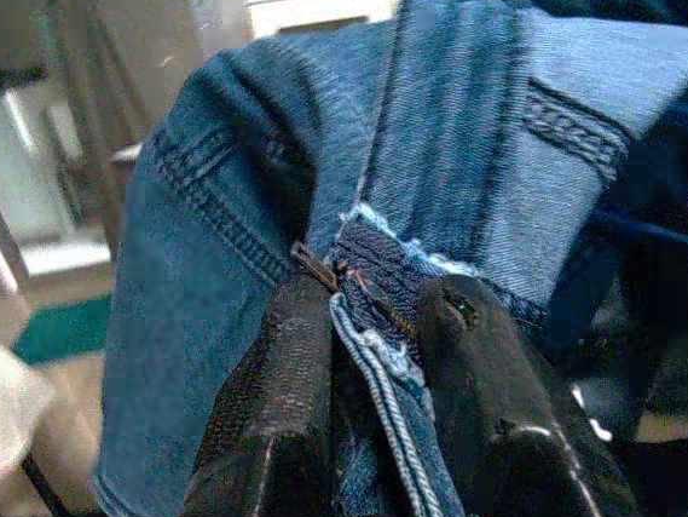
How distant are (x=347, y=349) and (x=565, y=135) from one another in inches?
3.09

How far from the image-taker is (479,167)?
116mm

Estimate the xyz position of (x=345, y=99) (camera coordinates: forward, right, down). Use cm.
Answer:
(11.5, 0.0, -3.7)

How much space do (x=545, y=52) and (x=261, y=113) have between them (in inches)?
2.86

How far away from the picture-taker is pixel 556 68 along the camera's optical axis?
4.76 inches

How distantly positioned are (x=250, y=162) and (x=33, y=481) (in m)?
0.995

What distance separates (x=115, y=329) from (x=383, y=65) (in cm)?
10.7

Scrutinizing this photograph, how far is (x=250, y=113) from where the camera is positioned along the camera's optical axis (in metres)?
0.127

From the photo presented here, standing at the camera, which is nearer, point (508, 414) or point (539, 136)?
point (508, 414)

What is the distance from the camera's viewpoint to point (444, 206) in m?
0.113

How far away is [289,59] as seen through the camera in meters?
0.121

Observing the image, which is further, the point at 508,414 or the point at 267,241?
the point at 267,241

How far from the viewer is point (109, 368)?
145 mm

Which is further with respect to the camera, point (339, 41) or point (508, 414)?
point (339, 41)

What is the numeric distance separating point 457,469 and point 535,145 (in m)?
0.082

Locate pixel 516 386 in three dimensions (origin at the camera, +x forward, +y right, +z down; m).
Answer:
(0.062, 0.022, 0.016)

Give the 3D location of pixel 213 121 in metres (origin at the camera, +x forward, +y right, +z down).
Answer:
(0.131, -0.035, -0.037)

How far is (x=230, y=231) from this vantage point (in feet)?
0.432

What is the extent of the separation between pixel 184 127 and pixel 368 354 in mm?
88

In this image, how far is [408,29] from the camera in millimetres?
118

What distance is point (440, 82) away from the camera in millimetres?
116
